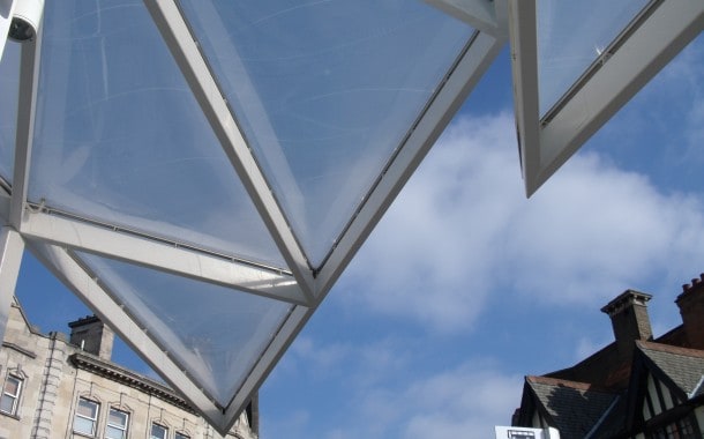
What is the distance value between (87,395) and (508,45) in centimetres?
2890

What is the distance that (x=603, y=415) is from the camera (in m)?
29.2

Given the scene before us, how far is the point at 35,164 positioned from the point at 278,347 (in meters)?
5.41

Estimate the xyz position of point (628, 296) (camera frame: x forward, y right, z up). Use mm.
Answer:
(34219, 11915, -3308)

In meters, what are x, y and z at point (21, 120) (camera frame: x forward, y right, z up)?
(9.95, -4.14, 1.24)

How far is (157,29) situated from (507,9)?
3962mm

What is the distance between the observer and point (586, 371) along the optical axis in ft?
128

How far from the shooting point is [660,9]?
7.25 m

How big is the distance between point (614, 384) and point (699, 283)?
6.22 metres

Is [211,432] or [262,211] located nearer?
[262,211]

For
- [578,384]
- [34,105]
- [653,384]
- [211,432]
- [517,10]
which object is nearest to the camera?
[517,10]

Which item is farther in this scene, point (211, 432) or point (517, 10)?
point (211, 432)

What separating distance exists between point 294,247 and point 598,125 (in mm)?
5562

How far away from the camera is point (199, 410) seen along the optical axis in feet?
53.3

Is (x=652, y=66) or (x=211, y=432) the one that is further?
(x=211, y=432)

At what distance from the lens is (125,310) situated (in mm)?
14344

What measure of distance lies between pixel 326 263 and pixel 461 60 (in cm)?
448

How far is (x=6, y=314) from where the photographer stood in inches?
432

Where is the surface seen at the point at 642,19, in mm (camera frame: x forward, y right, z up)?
(7434, 2718, 1875)

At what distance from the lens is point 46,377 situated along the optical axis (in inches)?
1232

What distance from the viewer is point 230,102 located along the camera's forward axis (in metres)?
9.84

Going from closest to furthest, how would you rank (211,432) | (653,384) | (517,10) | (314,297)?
(517,10) < (314,297) < (653,384) < (211,432)

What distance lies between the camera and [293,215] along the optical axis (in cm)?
1170
